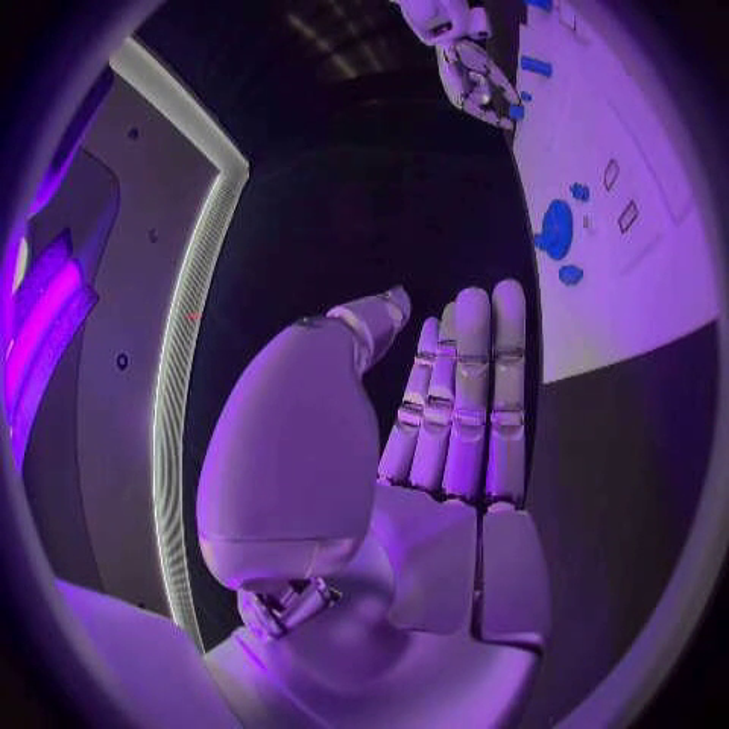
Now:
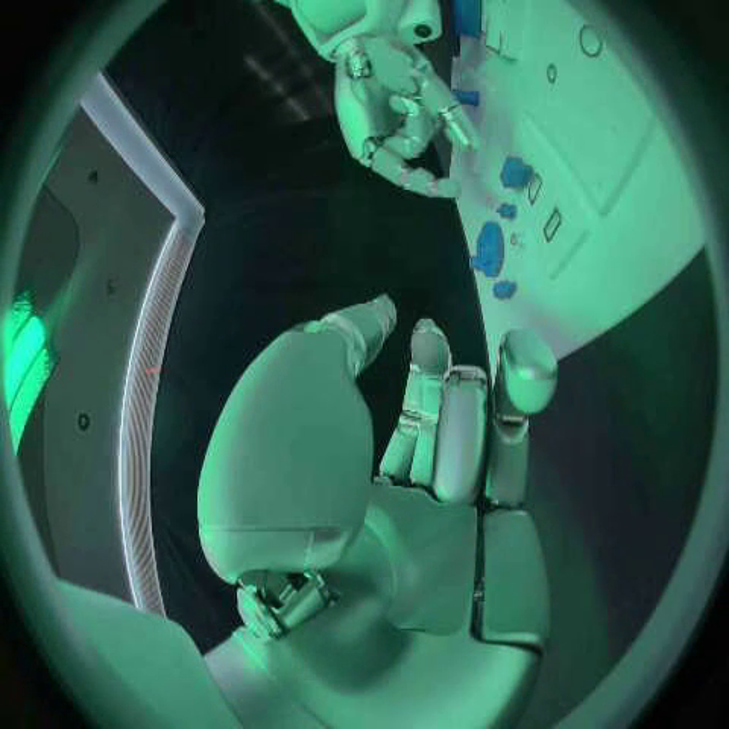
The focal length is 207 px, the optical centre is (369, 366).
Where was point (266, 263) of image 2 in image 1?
[312, 218]
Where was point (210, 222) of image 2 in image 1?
[254, 176]
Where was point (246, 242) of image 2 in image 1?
[292, 196]
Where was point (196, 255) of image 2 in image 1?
[240, 209]
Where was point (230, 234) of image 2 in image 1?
[275, 189]
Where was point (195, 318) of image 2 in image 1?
[237, 269]
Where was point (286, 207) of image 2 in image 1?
[334, 163]
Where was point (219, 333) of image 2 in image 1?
[262, 284]
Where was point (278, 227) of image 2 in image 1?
[325, 182]
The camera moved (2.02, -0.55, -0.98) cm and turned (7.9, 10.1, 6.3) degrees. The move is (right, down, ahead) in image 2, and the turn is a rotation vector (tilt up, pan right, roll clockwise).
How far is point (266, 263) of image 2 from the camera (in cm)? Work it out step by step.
Same point in image 1: (312, 218)
Lens distortion: too large to triangulate
Estimated depth ≈ 95.6 cm
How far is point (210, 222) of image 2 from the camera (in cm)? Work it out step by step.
Same point in image 1: (254, 176)
Lens distortion: too large to triangulate
Estimated depth ≈ 125.0 cm
